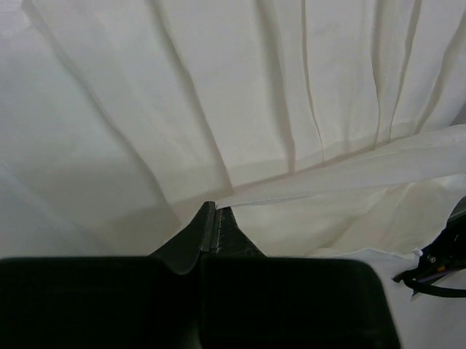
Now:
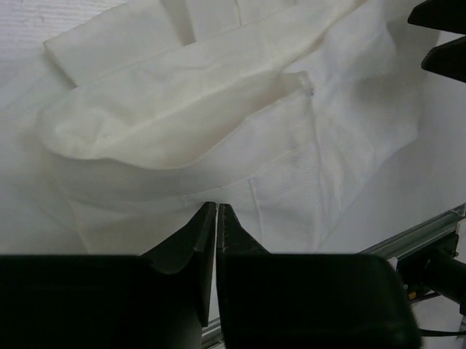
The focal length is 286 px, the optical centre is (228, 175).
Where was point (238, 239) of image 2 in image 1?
on the gripper
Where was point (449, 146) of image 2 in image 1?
out of view
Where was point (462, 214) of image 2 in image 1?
out of view
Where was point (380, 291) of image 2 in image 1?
on the gripper
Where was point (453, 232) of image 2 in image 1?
out of view
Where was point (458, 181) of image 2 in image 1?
out of view
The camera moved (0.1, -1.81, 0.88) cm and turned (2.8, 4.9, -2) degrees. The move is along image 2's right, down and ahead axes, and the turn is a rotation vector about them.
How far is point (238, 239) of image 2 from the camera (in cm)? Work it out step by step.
Same point in image 1: it moves with the camera, so can't triangulate
Depth by eye ≈ 9.4 cm
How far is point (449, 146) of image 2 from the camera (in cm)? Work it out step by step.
Same point in image 1: out of view, so can't triangulate
Depth by eye ≈ 43.9 cm
